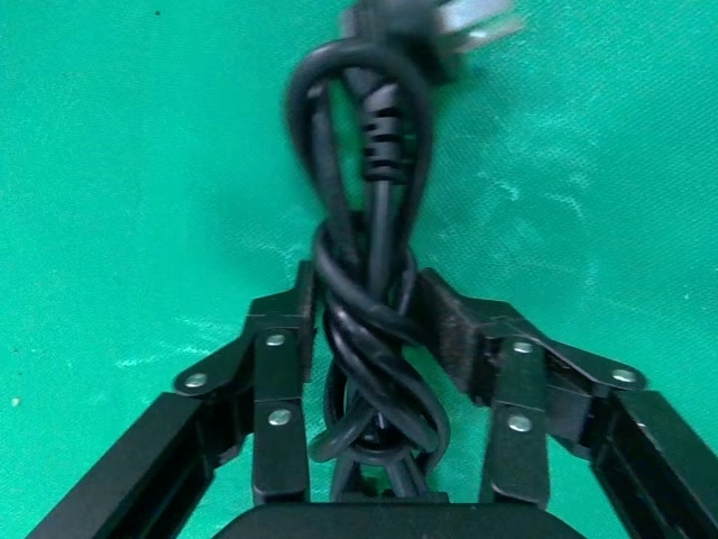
Operator: So which is further, the spot at pixel [1, 401] or the spot at pixel [478, 156]? Answer in a sentence.
Robot: Comparing the spot at pixel [478, 156] and the spot at pixel [1, 401], the more distant object is the spot at pixel [1, 401].
Operator: Using depth, how far is the spot at pixel [15, 81] from the spot at pixel [6, 136]? Answer in a sentence.
Robot: The estimated distance from the spot at pixel [6, 136] to the spot at pixel [15, 81] is 0.8 in.
Operator: Work out how far the spot at pixel [15, 81] is from the camera's viewpoint. Answer in a sentence.
Robot: In this image, the depth of the spot at pixel [15, 81] is roughly 6.4 in.
Operator: What is the depth value of the spot at pixel [198, 356]? Answer in a sentence.
Robot: The spot at pixel [198, 356] is at a depth of 6.8 in.
